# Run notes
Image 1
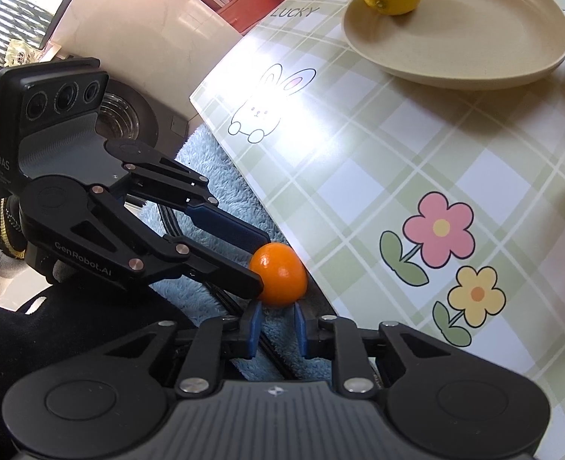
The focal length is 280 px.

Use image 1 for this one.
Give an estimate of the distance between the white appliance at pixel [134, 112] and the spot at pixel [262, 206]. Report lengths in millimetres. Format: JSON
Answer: {"value_mm": 1226}
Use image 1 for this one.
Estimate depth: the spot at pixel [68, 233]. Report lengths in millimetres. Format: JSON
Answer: {"value_mm": 100}
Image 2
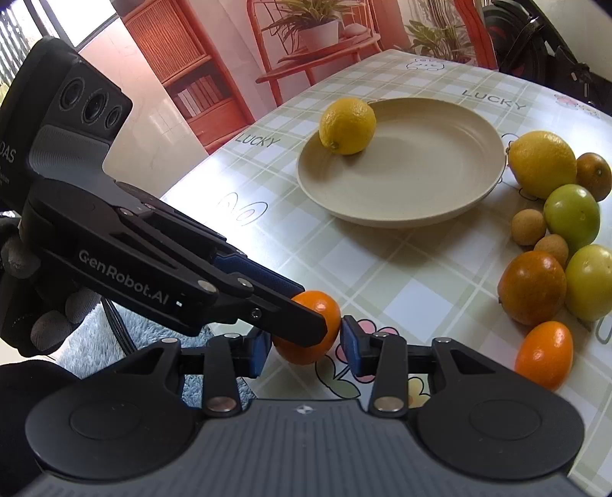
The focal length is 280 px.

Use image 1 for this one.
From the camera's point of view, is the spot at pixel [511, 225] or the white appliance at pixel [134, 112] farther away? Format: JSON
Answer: {"value": "white appliance at pixel [134, 112]"}
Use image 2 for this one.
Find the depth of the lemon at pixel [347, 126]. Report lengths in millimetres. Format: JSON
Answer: {"value_mm": 243}
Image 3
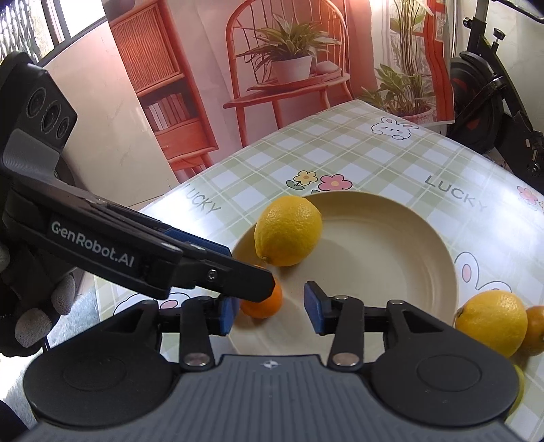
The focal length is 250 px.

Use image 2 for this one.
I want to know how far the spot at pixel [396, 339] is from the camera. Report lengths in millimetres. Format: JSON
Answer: {"value_mm": 96}
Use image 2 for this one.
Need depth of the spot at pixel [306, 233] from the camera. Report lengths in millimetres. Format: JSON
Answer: {"value_mm": 242}
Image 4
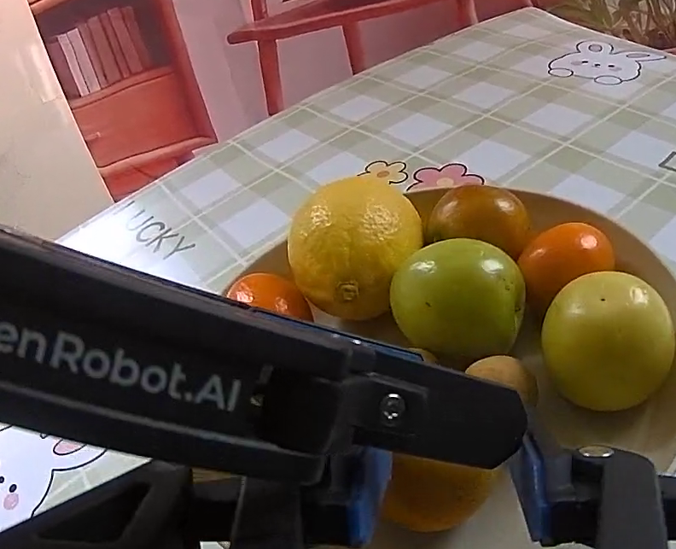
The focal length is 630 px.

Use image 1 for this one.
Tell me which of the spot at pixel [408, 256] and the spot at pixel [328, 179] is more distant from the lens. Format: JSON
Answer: {"value": "spot at pixel [328, 179]"}
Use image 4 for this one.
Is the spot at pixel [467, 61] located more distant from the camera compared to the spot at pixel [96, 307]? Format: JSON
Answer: {"value": true}
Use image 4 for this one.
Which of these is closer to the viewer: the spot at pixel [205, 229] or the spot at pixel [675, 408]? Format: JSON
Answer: {"value": "spot at pixel [675, 408]"}
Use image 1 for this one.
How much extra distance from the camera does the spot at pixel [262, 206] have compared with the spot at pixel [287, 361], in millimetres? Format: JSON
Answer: {"value_mm": 57}
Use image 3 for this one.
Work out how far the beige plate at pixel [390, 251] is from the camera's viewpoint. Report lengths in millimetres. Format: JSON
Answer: {"value_mm": 211}
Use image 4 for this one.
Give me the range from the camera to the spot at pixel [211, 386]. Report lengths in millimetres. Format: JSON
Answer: {"value_mm": 76}
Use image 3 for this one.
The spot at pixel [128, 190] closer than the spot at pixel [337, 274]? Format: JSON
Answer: {"value": false}
